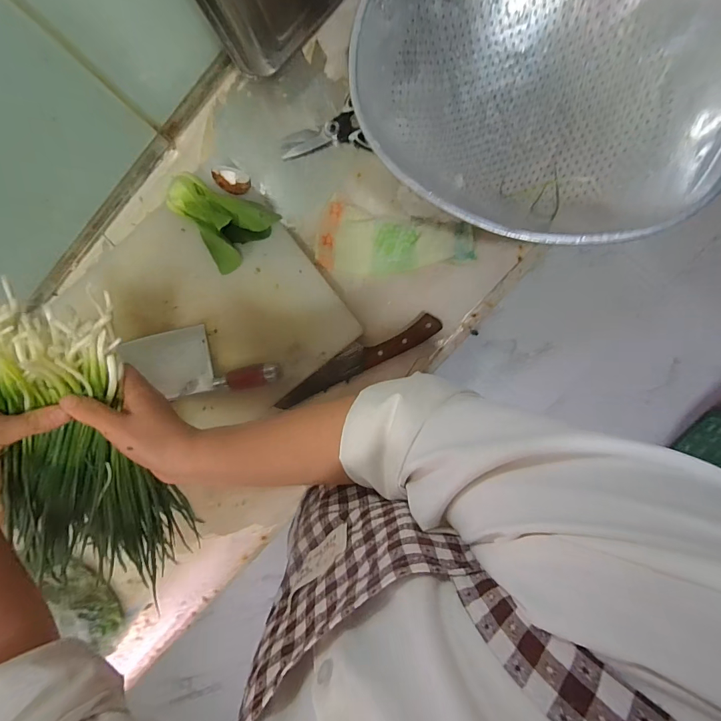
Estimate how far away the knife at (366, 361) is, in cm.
55.8
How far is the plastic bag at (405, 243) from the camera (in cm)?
54.9
